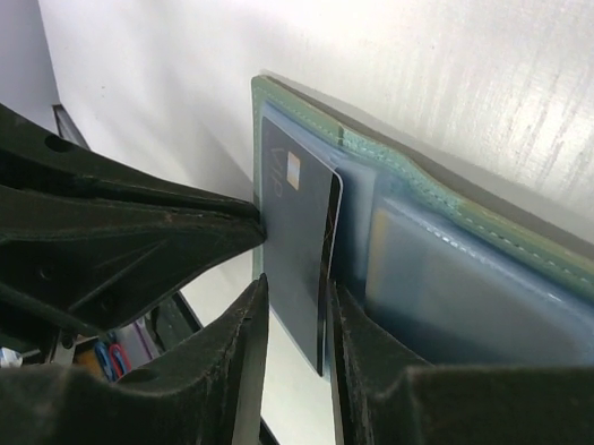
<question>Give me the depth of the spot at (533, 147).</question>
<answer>approximately 8.7 centimeters</answer>
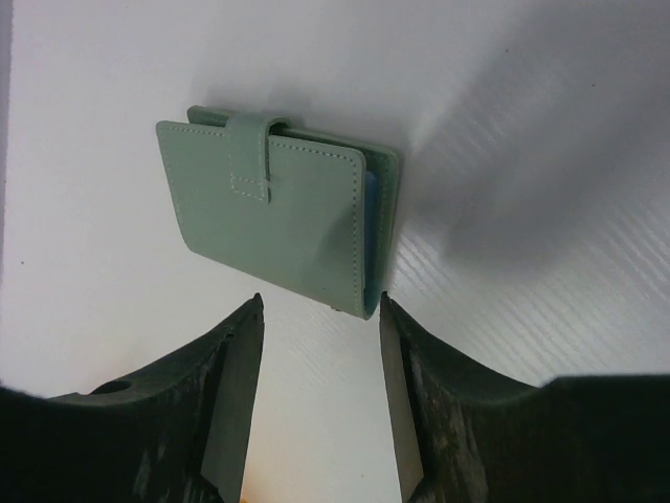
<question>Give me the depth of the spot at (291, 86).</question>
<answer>approximately 17.0 centimeters</answer>
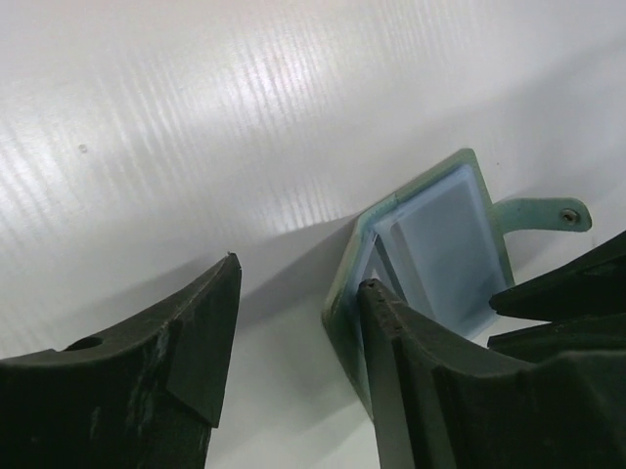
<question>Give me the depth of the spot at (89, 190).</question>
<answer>approximately 14.1 centimeters</answer>
